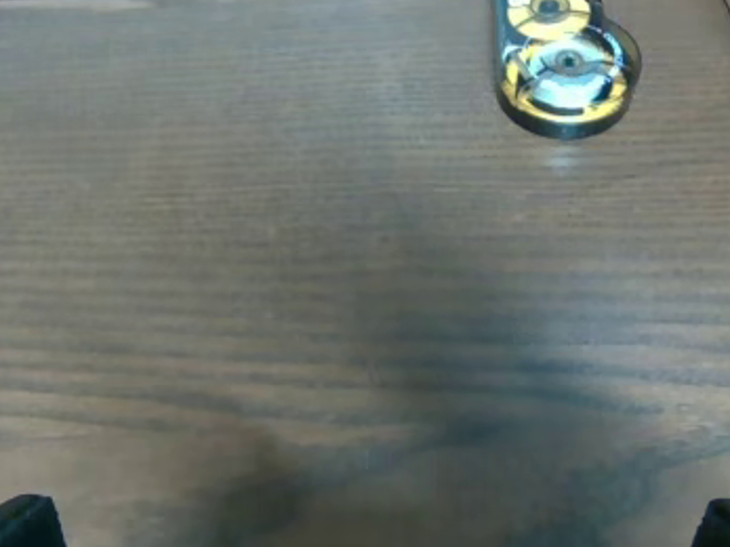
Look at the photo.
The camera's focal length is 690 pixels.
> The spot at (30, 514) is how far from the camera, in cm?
Its depth is about 8.9 cm.
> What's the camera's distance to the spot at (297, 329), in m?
The spot at (297, 329) sits about 0.201 m away.
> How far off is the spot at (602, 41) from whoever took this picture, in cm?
Maybe 22.7 cm.
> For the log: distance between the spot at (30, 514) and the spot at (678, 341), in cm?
Estimated: 16.5 cm.
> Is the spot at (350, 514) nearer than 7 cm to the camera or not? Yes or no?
no
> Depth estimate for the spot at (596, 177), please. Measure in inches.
That's 8.6 in.
